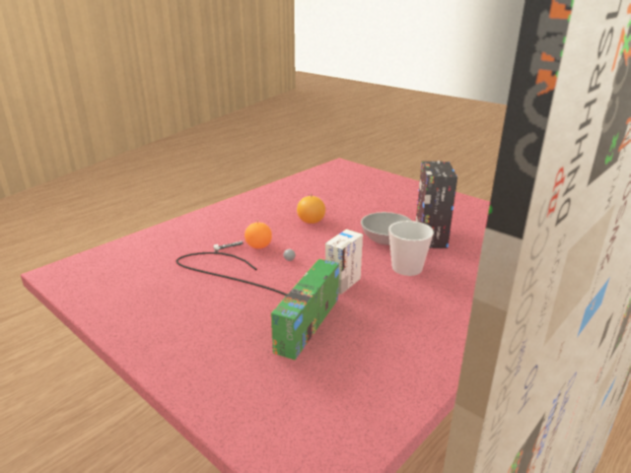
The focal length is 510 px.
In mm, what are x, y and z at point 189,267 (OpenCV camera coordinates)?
(-256, 63, 1040)

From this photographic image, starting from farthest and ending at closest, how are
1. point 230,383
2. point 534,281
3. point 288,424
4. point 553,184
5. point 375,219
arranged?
point 375,219 → point 230,383 → point 288,424 → point 534,281 → point 553,184

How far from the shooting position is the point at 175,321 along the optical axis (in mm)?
888

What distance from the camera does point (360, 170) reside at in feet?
5.13

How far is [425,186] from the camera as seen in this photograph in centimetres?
107.3

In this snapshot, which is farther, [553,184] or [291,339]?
[291,339]

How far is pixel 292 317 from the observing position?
766 millimetres

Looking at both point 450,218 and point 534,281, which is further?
point 450,218

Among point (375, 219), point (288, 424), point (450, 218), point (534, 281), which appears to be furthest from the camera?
point (375, 219)

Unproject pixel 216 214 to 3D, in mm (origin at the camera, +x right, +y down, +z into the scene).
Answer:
(-249, -56, 1281)

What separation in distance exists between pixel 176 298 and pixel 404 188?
746 millimetres

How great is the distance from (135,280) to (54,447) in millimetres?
782

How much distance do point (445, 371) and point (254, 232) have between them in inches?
19.70

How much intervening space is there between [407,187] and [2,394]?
1.43 metres

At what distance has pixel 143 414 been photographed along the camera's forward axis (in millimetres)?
1562

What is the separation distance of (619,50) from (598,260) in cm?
20.8

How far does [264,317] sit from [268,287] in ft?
0.29

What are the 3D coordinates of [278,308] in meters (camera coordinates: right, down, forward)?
(-0.057, 0.111, 0.786)

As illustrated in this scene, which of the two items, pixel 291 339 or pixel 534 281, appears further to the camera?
pixel 291 339

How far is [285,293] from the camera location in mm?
957

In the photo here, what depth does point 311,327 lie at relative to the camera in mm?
838

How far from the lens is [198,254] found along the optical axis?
1.09 m

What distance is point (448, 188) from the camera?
1.06 metres
